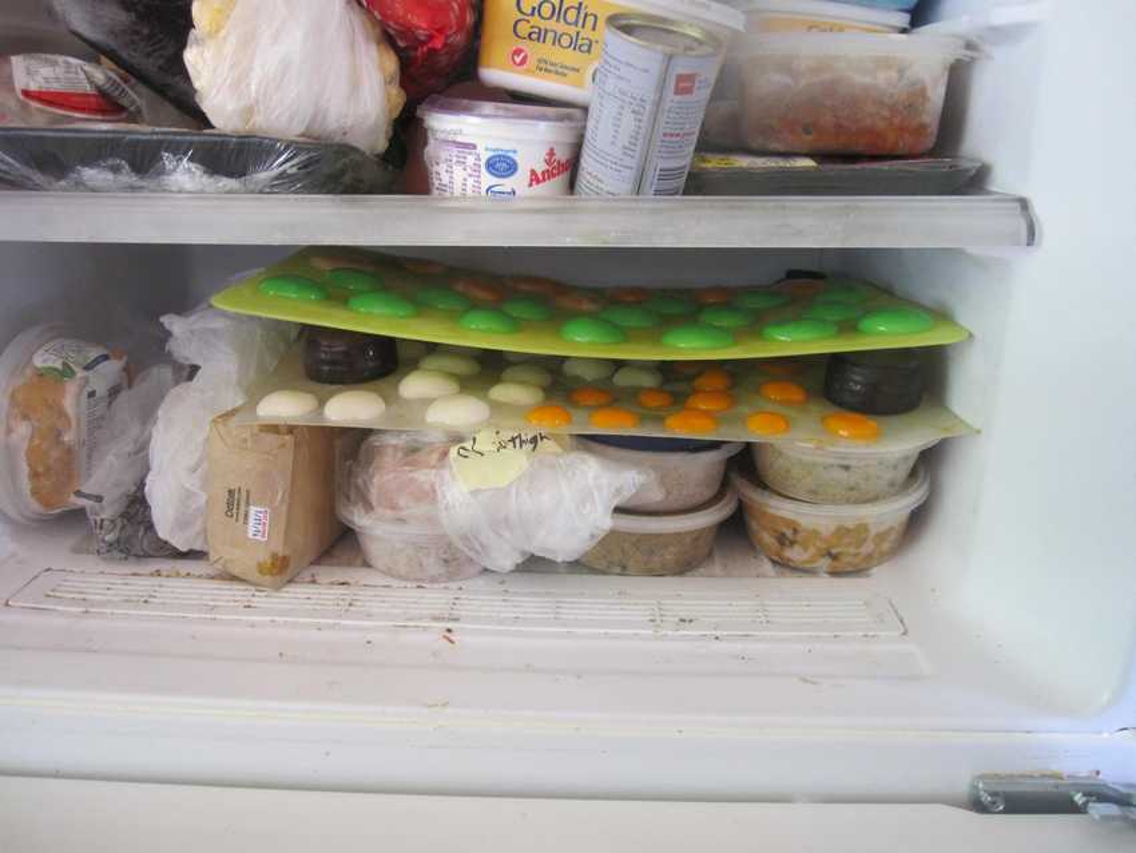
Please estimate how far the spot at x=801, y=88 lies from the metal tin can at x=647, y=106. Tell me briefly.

Around 16.6 centimeters, point to point.

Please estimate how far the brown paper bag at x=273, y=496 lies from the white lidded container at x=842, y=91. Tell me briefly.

Around 44.2 centimeters, point to point.

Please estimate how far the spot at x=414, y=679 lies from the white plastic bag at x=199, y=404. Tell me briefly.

Around 24.9 centimeters, point to point.

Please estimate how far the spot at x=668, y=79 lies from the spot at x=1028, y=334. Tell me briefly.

Around 25.4 centimeters, point to point.

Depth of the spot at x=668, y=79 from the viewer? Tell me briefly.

Maybe 58.1 centimeters.

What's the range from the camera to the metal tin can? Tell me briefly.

About 58.8 centimeters from the camera.

